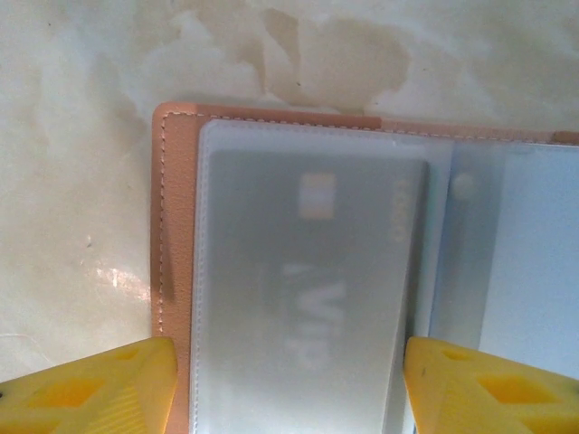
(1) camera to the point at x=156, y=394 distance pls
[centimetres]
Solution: 8.0 centimetres
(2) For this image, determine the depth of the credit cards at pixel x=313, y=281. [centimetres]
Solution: 9.0 centimetres
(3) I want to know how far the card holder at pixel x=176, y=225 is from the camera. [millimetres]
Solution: 98 millimetres
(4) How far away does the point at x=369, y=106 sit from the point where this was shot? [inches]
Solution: 3.7 inches
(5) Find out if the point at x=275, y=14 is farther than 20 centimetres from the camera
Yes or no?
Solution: no
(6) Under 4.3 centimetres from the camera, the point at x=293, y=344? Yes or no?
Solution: no
